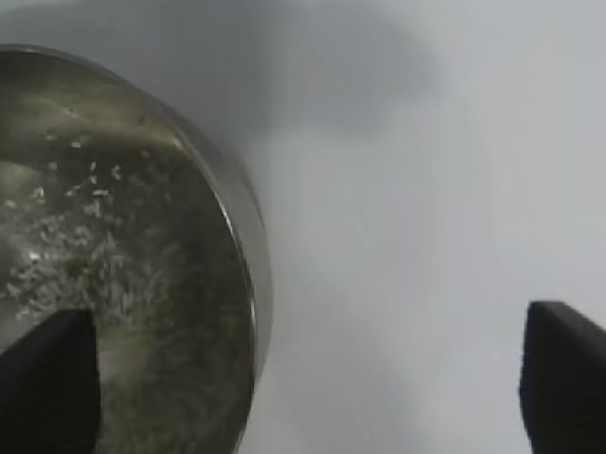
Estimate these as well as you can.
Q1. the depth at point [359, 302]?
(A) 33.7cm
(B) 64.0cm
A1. A

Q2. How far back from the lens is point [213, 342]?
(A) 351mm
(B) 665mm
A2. A

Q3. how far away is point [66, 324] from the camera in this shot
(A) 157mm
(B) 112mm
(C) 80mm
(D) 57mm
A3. B

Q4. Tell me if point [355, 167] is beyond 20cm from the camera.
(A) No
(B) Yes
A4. B

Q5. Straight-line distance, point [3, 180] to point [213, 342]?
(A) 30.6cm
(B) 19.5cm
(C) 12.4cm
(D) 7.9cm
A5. C

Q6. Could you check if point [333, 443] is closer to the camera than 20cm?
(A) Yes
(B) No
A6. B

